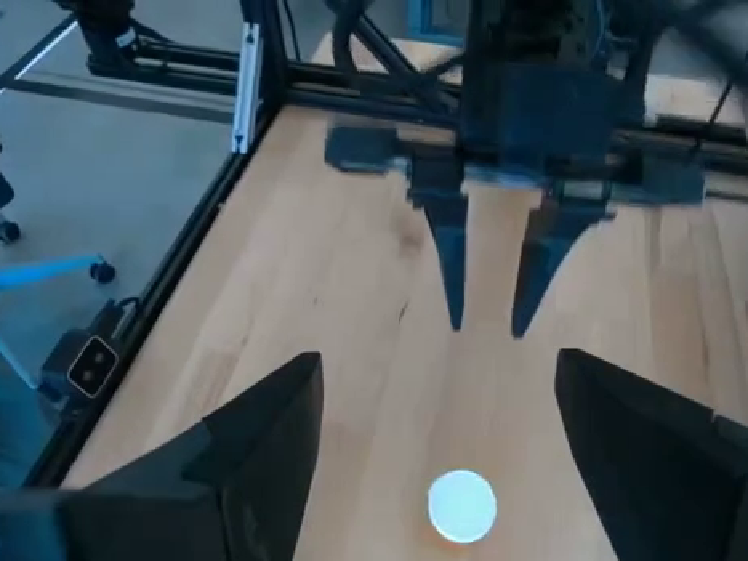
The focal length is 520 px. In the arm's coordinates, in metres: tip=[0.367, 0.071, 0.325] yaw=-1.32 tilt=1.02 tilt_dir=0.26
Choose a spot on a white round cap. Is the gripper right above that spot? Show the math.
White round cap: pixel (460, 496)
Where the gripper would land: below the image
Error right in the image ~ 0.028 m
Error up in the image ~ 0.052 m
Image right, in the arm's axes = (cos(yaw), sin(yaw)) = (cos(-1.32), sin(-1.32)) = (0.248, -0.969)
Image up, in the arm's axes = (-sin(yaw), cos(yaw)) = (0.969, 0.248)
Move = error right * image right + error up * image up = 0.028 * (0.248, -0.969) + 0.052 * (0.969, 0.248) = (0.057, -0.014) m
New position = tip + move = (0.367, 0.071) + (0.057, -0.014) = (0.424, 0.057) m
Length of the move = sqrt(0.057**2 + (-0.014)**2) = 0.059 m
Lined up (within 0.02 m)? 0.059 >= 0.02, so no
